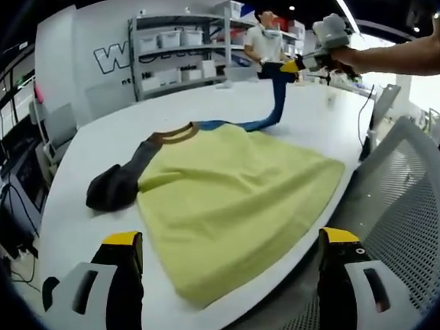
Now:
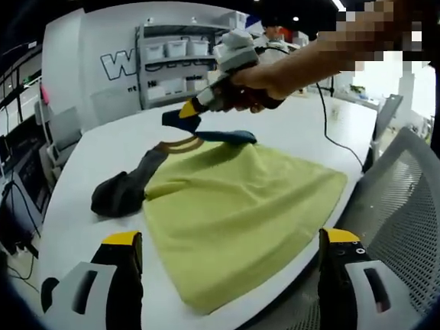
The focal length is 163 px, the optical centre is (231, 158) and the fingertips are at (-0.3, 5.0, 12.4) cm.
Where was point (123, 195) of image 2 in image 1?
[117, 188]
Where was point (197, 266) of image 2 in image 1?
[192, 258]
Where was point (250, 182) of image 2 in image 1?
[244, 170]
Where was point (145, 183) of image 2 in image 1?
[139, 175]
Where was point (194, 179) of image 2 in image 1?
[188, 170]
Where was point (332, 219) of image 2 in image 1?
[330, 208]
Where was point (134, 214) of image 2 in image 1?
[128, 207]
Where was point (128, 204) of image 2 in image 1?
[122, 197]
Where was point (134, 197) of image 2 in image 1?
[127, 190]
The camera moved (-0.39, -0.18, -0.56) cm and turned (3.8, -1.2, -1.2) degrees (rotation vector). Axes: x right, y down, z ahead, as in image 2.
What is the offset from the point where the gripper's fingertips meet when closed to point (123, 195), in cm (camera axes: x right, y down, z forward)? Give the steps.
Same point in image 1: (117, 188)
Lens distortion: too large to triangulate
Estimated depth ≈ 22.7 cm
Right of the camera ≈ -18.3 cm
Down from the camera ≈ 6.3 cm
From the fingertips = (right, down, depth) − fingertips = (-18.3, 6.3, 22.7) − (-0.3, 5.0, 12.4) = (-18.0, 1.3, 10.3) cm
Between the fingers? no
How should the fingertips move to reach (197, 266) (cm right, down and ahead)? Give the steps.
Same point in image 1: (192, 258)
Lens distortion: too large to triangulate
Estimated depth ≈ 15.4 cm
Right of the camera ≈ -3.9 cm
Down from the camera ≈ 12.5 cm
From the fingertips = (right, down, depth) − fingertips = (-3.9, 12.5, 15.4) − (-0.3, 5.0, 12.4) = (-3.6, 7.5, 3.0) cm
Between the fingers? no
